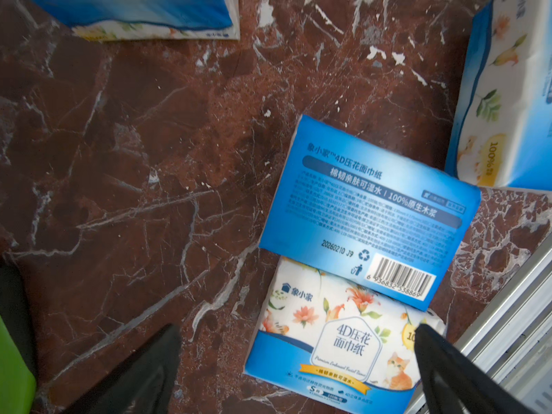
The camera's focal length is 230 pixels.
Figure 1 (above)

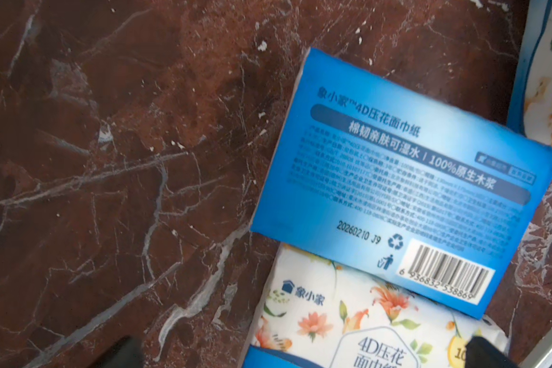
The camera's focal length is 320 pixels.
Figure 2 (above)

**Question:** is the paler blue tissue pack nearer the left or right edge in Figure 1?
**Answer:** Right

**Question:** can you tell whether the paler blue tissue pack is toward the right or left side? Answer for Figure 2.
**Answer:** Right

